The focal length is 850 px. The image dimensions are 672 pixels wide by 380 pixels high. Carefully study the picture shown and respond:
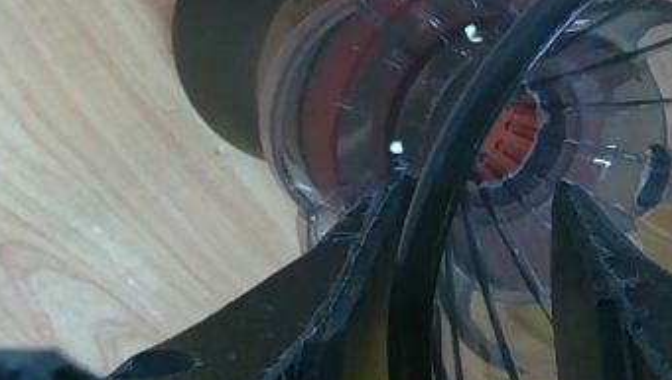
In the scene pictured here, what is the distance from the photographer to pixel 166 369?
0.247 feet

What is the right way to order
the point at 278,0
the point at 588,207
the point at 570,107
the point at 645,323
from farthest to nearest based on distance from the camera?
the point at 278,0 > the point at 570,107 > the point at 588,207 > the point at 645,323

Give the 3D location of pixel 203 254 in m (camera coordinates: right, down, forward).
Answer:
(-0.045, 0.022, 0.318)

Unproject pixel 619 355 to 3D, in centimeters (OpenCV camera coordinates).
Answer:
(2.7, 1.6, 7.9)

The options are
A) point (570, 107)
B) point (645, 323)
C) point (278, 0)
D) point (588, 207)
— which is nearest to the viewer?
point (645, 323)

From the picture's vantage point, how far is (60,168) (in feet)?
0.958

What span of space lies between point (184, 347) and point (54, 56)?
0.217m

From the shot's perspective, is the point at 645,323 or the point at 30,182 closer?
the point at 645,323

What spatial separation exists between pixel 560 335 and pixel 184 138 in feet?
0.663

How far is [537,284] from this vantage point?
0.159m

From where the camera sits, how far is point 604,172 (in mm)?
163

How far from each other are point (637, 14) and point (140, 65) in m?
0.189

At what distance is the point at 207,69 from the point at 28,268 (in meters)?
0.086

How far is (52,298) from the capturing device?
30.6cm

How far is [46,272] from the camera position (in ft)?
0.991

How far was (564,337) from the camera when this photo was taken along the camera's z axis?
0.114m

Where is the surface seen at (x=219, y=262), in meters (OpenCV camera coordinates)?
(-0.040, 0.025, 0.322)

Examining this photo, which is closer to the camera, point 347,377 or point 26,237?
point 347,377

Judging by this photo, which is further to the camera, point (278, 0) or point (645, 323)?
point (278, 0)

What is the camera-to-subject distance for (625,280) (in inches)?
3.75

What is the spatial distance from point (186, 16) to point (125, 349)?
119 mm

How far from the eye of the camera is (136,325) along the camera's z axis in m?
0.319
